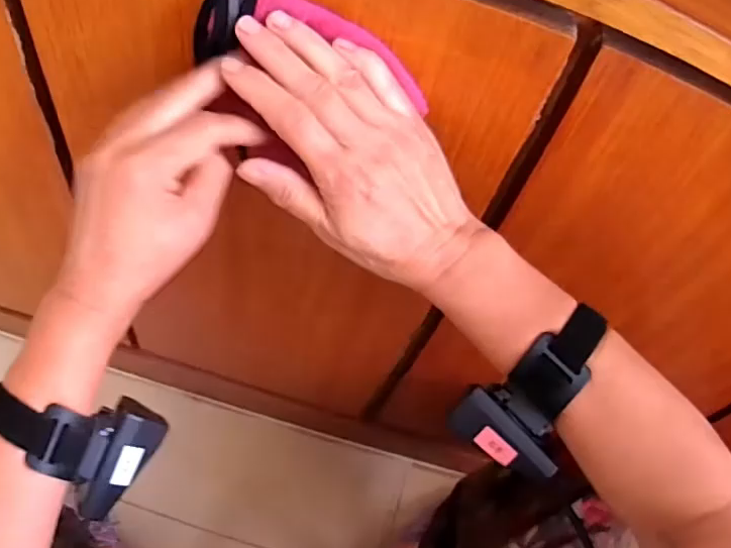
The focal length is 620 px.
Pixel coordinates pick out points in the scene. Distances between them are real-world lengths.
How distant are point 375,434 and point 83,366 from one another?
0.60 metres

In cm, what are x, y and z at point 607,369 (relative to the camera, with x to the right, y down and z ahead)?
(12.6, 4.6, 30.3)

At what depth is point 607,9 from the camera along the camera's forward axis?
25.7cm

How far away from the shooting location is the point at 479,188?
1.288 feet

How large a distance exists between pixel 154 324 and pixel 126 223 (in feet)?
1.64

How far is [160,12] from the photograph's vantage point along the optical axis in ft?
1.05

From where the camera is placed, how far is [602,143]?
34.0 centimetres

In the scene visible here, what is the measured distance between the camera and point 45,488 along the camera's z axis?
0.26 meters

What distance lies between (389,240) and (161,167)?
0.396 feet

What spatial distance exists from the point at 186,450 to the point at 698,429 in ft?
2.74

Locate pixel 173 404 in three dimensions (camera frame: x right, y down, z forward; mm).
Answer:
(-296, 202, 919)

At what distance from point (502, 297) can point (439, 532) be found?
0.42 m

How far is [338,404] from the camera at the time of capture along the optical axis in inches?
30.50

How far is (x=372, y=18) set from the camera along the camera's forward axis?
0.30 meters

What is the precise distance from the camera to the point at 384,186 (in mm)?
313

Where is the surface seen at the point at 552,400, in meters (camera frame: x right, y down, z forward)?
(0.099, 0.063, 0.312)

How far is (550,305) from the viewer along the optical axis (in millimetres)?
322
